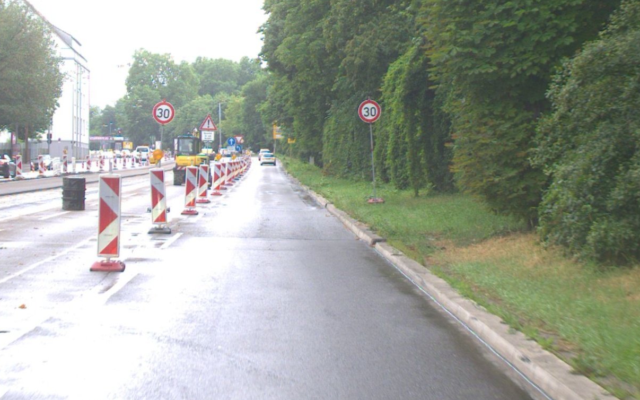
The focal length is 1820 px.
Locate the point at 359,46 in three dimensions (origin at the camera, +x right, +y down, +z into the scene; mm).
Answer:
(1705, -6492, 77592)

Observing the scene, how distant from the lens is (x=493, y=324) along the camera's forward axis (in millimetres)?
15594

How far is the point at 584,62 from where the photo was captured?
84.3 ft

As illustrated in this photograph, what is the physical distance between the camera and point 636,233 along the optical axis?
20011 millimetres

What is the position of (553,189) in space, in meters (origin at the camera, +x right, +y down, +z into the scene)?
(3.31, -0.15, 25.83)

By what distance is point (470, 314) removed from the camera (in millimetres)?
17557

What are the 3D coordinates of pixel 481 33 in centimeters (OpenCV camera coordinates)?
(226, -232, 2556)

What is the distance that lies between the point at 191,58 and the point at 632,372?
3758cm

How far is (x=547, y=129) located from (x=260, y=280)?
6391 mm

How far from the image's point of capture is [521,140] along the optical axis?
2576cm

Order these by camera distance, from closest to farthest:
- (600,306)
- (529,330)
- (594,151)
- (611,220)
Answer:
(529,330), (600,306), (611,220), (594,151)

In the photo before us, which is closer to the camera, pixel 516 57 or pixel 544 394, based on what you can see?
pixel 544 394

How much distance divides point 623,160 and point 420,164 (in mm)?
43411

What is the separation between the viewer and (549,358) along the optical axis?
1260 centimetres

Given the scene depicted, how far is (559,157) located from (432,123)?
91.3 ft

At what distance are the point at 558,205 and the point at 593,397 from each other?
45.1 feet

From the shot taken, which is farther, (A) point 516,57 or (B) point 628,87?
(A) point 516,57

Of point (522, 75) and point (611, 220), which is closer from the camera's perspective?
point (611, 220)

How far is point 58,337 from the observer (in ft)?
47.0

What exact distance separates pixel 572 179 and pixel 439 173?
3145cm

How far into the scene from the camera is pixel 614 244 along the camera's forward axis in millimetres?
19978

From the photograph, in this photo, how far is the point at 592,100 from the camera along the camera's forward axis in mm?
21364

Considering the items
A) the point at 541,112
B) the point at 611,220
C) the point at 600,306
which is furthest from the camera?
the point at 541,112
